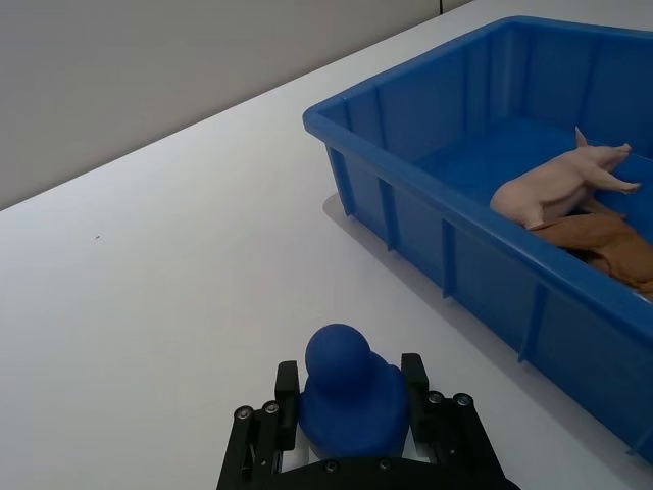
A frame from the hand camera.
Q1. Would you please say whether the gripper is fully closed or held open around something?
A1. It is held partly open, with its fingers on either side of a blue object.

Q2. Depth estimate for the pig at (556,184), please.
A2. 0.199 m

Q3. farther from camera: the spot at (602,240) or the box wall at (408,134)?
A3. the box wall

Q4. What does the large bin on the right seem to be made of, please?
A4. It seems to be made of plastic.

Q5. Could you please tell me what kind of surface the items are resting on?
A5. They are on a plain, smooth white surface, such as a tabletop.

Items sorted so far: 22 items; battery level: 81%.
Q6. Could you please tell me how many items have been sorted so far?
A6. 22 items

